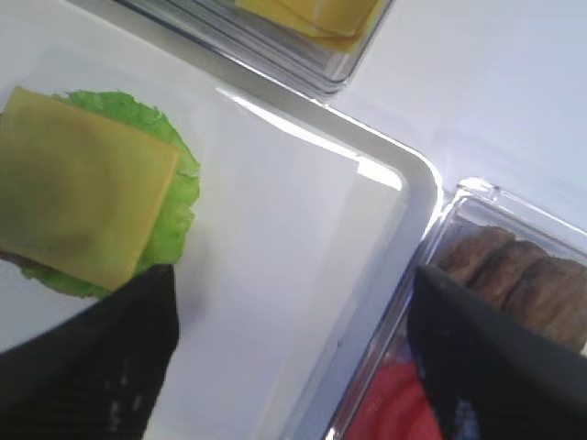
Of the two, the spot at pixel (170, 366) and the spot at pixel (161, 330), which is closest to the camera?
A. the spot at pixel (170, 366)
B. the spot at pixel (161, 330)
Answer:
B
does the spot at pixel (358, 146) sit closer to the lens than the spot at pixel (166, 273) does
A. No
B. Yes
Answer:
A
Give me the range from the camera to the spot at pixel (177, 155).
A. 0.240 m
B. 0.405 m
Answer:
A
